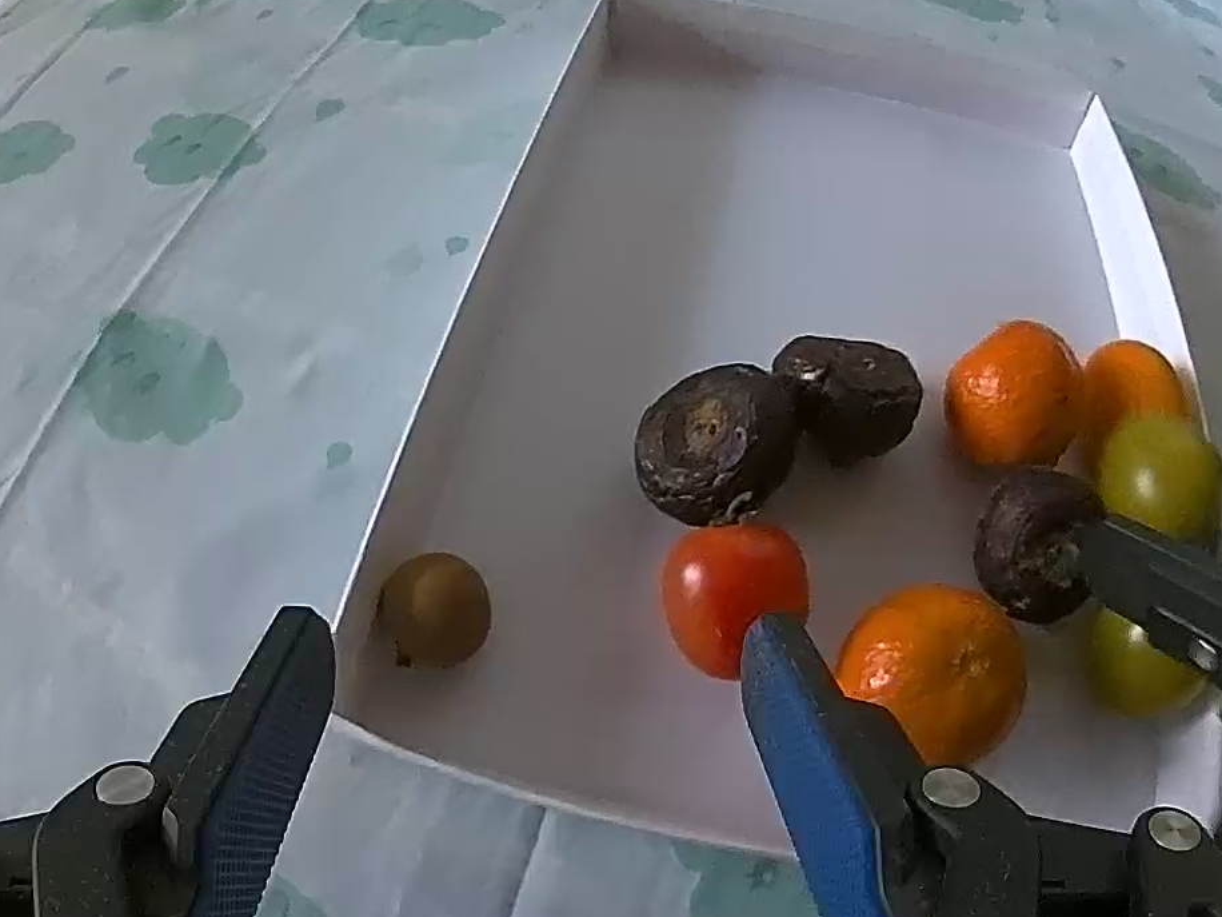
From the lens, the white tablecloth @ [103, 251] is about 274 millimeters away.
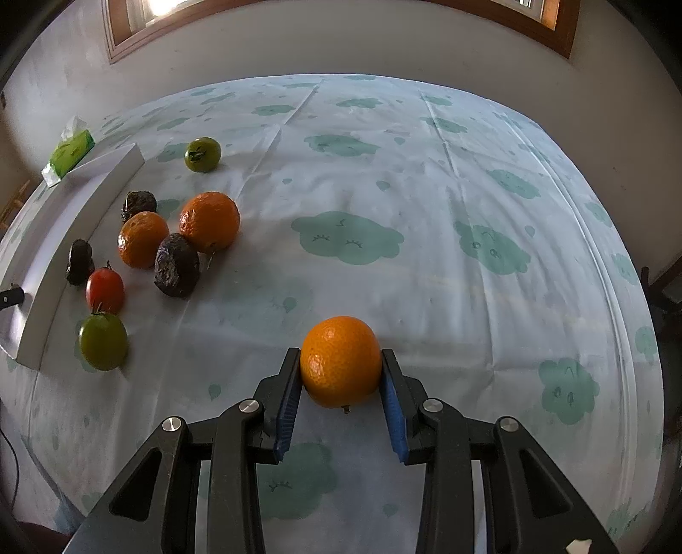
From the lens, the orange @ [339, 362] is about 95 millimeters away.
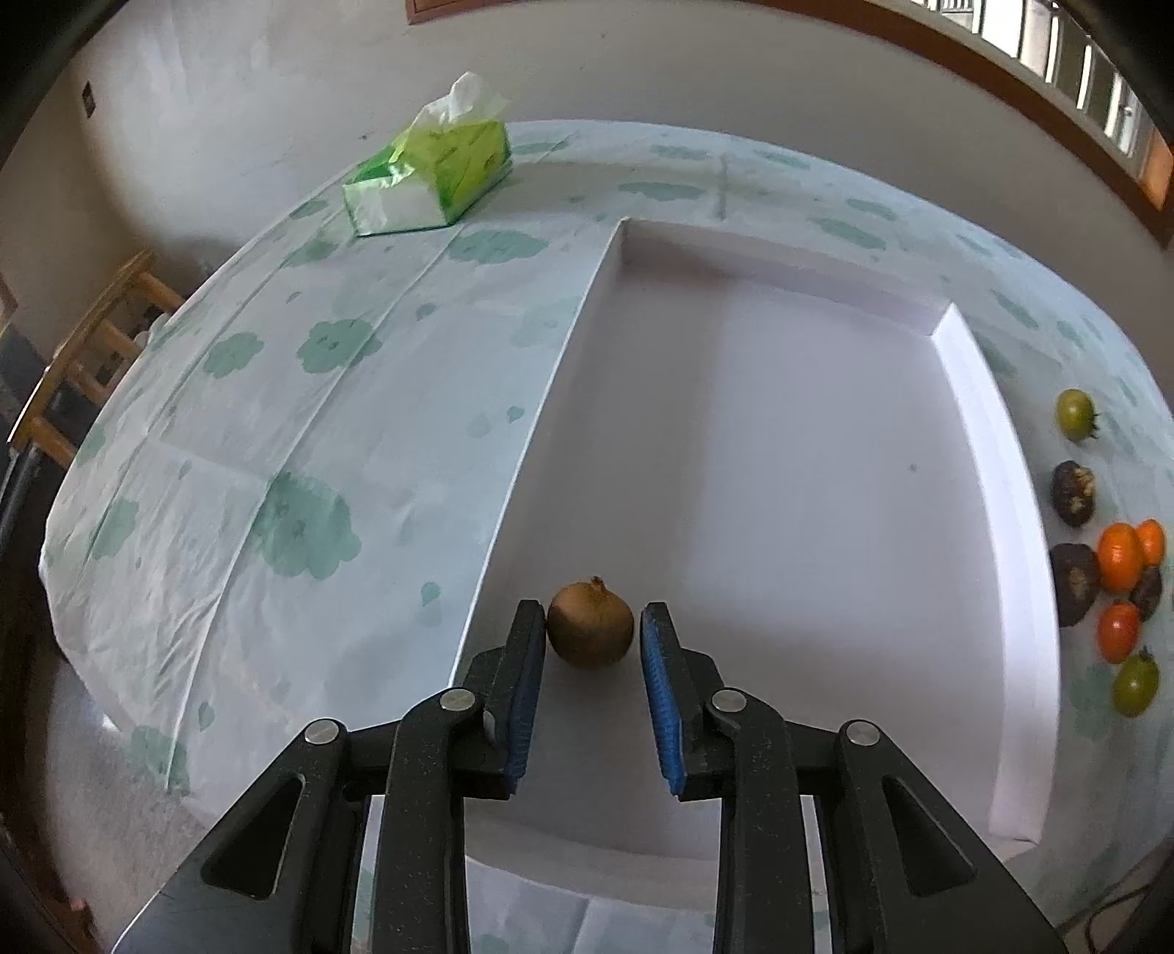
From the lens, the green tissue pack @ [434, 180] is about 252 millimeters away.
